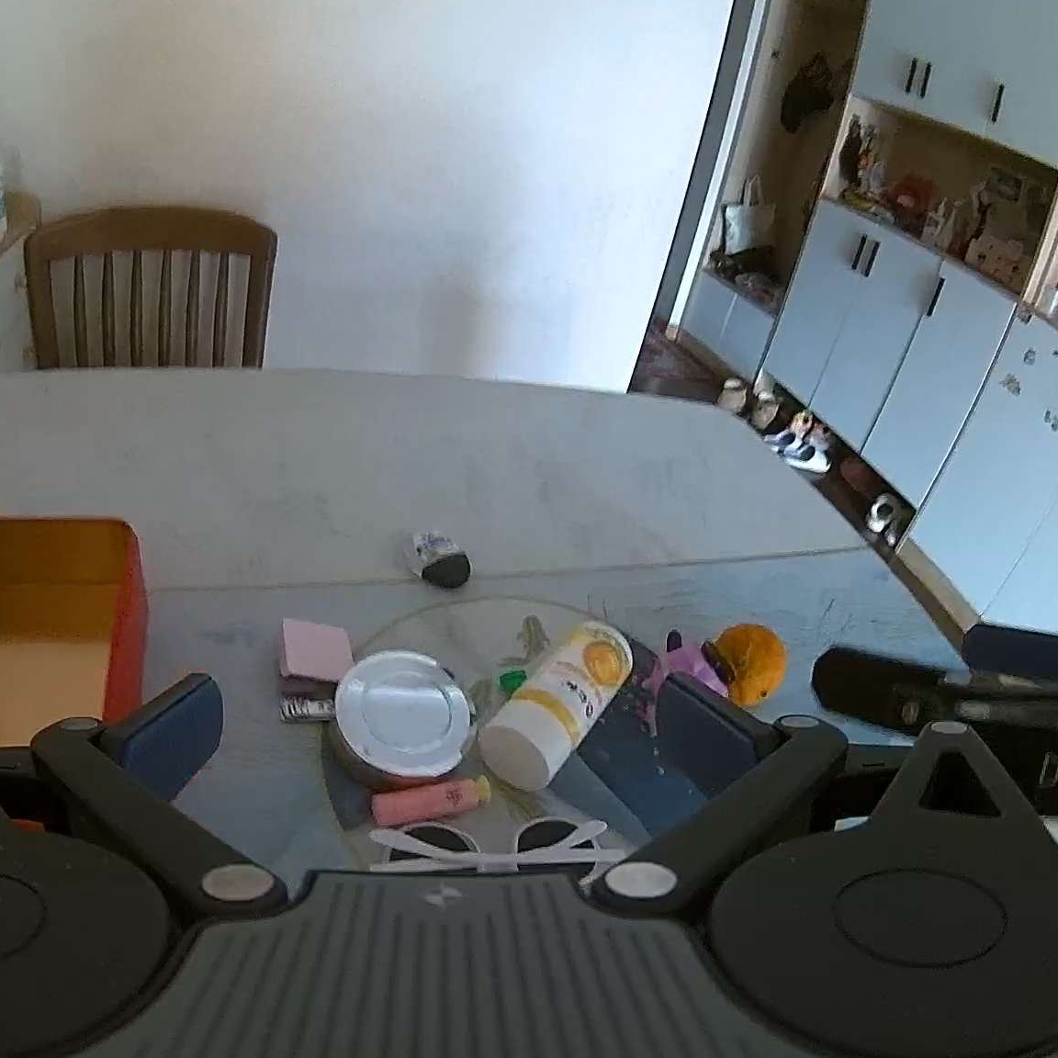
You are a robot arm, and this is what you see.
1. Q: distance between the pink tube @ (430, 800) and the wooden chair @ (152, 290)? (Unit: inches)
approx 42.9 inches
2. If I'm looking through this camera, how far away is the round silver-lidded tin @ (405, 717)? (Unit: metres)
About 0.343 metres from the camera.
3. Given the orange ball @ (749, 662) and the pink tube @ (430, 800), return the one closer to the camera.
That would be the pink tube.
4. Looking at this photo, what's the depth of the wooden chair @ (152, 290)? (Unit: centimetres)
Estimated at 111.2 centimetres.
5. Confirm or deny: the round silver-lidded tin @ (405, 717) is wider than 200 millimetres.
No.
